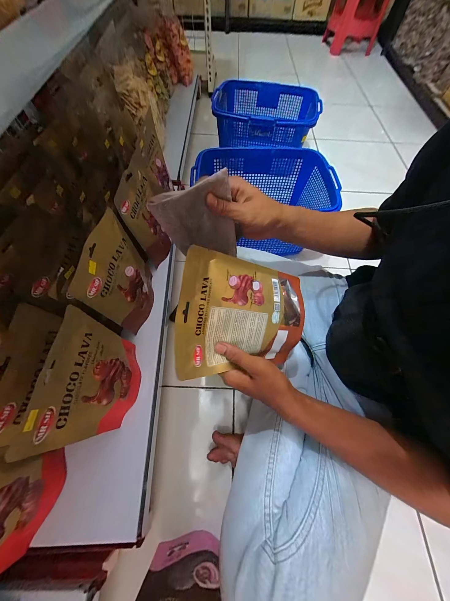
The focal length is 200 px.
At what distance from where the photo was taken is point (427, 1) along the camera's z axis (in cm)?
129.7

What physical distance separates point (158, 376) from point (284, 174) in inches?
30.28

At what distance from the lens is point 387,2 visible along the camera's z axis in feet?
5.050

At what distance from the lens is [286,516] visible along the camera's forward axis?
25.8 centimetres

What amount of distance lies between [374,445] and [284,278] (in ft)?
0.883

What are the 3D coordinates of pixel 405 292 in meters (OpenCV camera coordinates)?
(0.302, -0.014, 0.344)

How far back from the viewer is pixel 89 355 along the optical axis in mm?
317

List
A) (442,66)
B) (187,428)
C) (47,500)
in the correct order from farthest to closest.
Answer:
(442,66) → (187,428) → (47,500)

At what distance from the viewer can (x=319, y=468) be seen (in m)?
0.292

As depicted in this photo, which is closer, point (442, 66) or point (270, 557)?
point (270, 557)

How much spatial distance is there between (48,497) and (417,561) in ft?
2.427

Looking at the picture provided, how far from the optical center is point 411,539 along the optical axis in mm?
452

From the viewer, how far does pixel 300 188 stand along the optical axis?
731 mm

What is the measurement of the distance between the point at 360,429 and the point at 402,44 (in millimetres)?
2649

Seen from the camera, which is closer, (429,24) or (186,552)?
(186,552)

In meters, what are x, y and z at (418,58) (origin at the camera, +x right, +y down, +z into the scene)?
(1.294, -1.616, 1.371)

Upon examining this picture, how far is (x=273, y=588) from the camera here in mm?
213

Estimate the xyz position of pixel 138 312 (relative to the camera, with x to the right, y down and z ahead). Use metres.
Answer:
(-0.198, 0.027, 0.470)

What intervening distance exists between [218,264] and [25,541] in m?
0.523

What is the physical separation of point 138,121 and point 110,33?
200 millimetres

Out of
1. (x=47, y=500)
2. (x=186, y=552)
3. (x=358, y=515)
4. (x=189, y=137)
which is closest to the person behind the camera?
(x=358, y=515)

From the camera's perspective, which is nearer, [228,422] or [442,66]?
[228,422]

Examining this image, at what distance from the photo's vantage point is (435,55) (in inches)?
49.87
